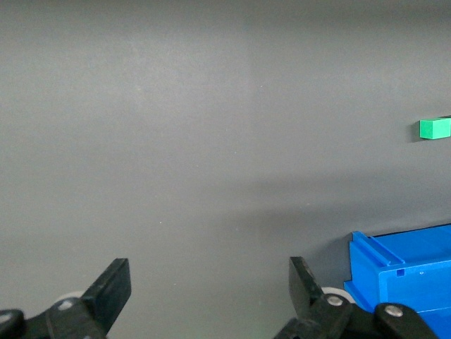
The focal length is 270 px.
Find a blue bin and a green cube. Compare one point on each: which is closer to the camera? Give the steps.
Blue bin: at (403, 268), depth ≈ 44.3 cm
Green cube: at (433, 128), depth ≈ 51.7 cm
Depths: 44.3 < 51.7
Closer to the camera: blue bin
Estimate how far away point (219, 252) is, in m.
0.583
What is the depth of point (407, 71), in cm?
52.1
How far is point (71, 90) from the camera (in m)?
0.511
